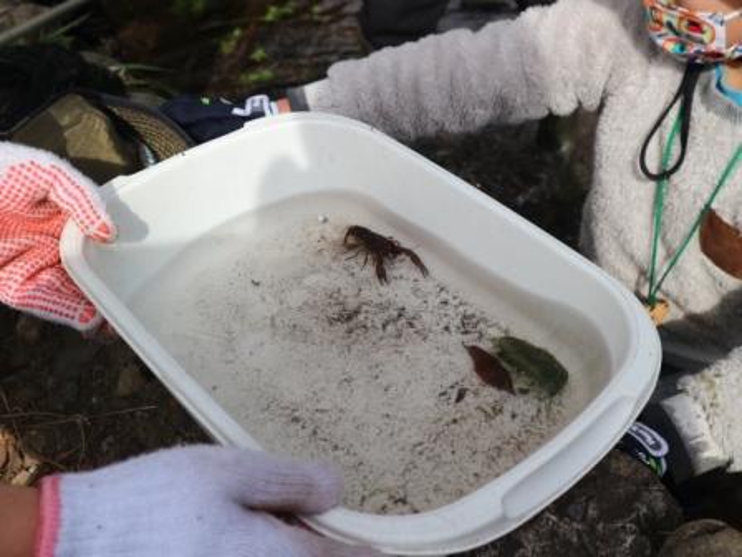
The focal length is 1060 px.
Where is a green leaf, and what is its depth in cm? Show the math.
Location: (532, 363)
Endpoints: (496, 339), (565, 383)
Size in pixels = sqrt((565 - 496)^2 + (383 - 339)^2) = 82 px
True size ≈ 5.4 cm
Depth = focal length * true size / size in pixels = 1060 * 5.4 / 82 = 69.8 cm
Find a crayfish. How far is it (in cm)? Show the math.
Location: (380, 249)
Endpoints: (345, 234), (426, 272)
Size in pixels = sqrt((426 - 345)^2 + (272 - 234)^2) = 89 px
True size ≈ 6.5 cm
Depth = focal length * true size / size in pixels = 1060 * 6.5 / 89 = 77.4 cm
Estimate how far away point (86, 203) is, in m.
0.667
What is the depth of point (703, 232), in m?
0.736
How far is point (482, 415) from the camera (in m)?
0.685
